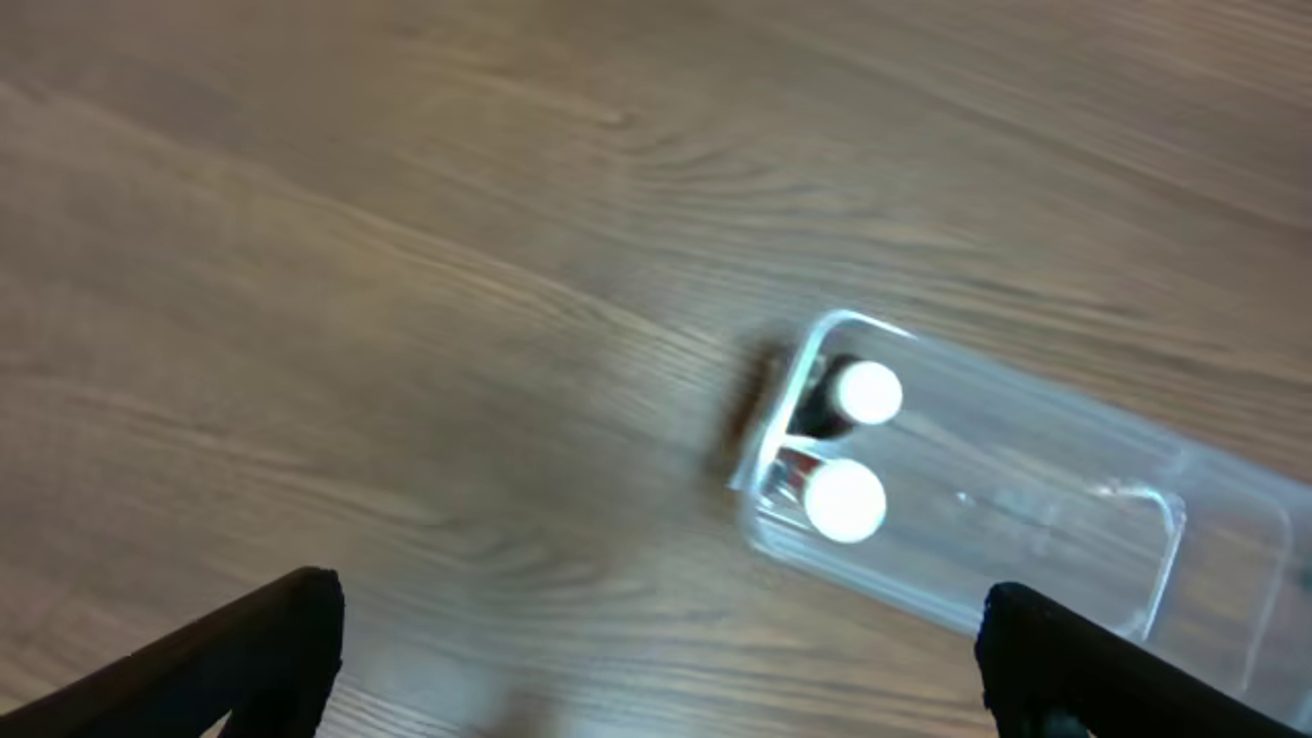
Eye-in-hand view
Would cropping away the left half of this picture keep the part of the container at (x=1050, y=495) in view?
A. no
B. yes
B
If this photo were flipped vertically, which side would the container at (x=1050, y=495) be on, left or right?
A. left
B. right
B
